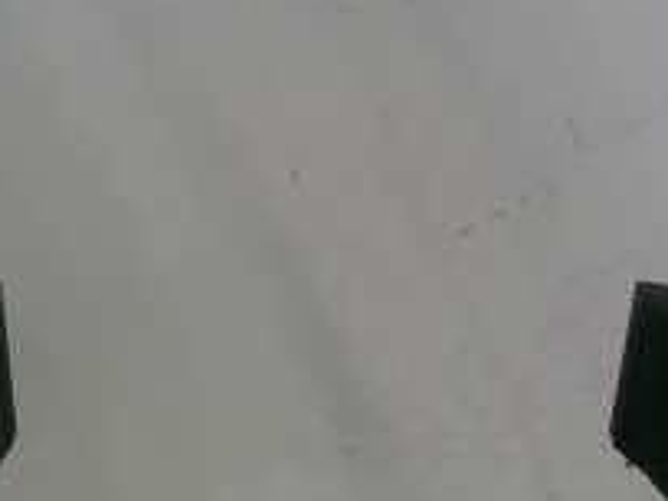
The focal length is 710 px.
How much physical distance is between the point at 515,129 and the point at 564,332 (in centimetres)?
6.8

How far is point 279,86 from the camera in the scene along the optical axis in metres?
0.23

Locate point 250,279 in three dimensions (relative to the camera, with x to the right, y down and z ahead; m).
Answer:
(-0.028, 0.010, 0.230)

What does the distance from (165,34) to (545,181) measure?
0.13 meters

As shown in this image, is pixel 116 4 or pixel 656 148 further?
pixel 656 148

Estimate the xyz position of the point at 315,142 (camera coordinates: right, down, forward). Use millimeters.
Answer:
(-6, -34, 230)

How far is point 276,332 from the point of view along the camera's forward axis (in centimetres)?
23.2

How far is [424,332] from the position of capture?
0.24 meters

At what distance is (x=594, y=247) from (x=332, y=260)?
8.5 centimetres

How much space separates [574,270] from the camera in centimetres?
24.3

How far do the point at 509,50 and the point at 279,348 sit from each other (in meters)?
0.12

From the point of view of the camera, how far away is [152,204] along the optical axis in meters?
0.22

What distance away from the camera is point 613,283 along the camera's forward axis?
9.64 inches

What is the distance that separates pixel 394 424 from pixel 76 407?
10.5 centimetres

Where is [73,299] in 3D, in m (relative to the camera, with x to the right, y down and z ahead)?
(-0.085, 0.016, 0.223)

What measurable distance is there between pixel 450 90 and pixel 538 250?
0.195 feet

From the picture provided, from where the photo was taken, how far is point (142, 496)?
0.753ft

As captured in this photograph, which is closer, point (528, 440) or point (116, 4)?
point (116, 4)

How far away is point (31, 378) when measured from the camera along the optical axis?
222mm

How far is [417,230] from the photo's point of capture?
236 millimetres
